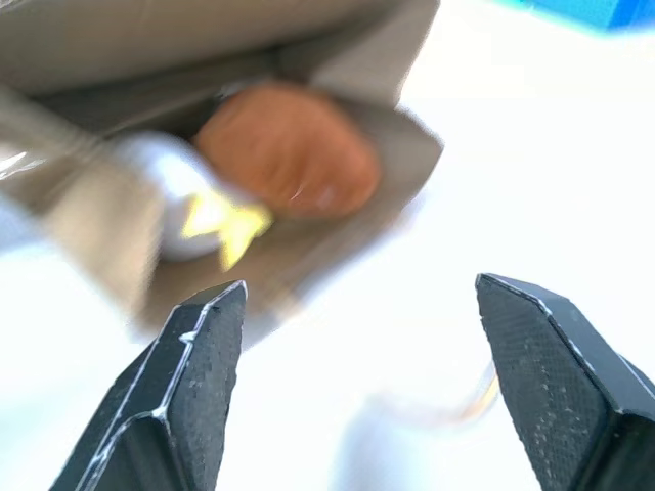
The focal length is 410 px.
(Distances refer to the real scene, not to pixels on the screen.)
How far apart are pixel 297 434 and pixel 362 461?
2.4 cm

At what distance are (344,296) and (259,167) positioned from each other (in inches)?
2.69

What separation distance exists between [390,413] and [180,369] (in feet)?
0.337

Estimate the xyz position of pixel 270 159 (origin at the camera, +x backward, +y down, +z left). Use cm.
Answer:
(-17.4, -3.7, 2.2)

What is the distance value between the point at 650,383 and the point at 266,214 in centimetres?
15.1

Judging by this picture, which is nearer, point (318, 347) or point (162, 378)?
point (162, 378)

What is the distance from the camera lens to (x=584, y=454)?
62 millimetres

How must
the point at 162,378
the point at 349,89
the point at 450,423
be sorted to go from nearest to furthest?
the point at 162,378 < the point at 450,423 < the point at 349,89

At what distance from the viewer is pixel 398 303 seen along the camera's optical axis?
0.589 ft

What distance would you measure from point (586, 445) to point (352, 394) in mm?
98

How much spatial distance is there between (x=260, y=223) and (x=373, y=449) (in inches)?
4.12

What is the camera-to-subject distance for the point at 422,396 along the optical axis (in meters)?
0.149

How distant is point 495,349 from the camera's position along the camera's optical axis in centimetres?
9.3

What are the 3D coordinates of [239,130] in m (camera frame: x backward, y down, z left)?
(-0.177, -0.051, 0.036)

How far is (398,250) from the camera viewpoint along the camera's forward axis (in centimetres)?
20.2

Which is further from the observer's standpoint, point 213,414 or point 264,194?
point 264,194

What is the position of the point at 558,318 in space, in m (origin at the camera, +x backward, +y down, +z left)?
(-0.071, 0.013, -0.042)

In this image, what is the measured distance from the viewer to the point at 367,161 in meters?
0.185

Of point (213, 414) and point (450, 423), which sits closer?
point (213, 414)

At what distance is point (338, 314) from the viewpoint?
0.579 feet

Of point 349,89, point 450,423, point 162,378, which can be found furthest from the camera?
point 349,89

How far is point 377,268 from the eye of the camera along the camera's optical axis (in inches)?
7.63

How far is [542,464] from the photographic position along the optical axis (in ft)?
0.236
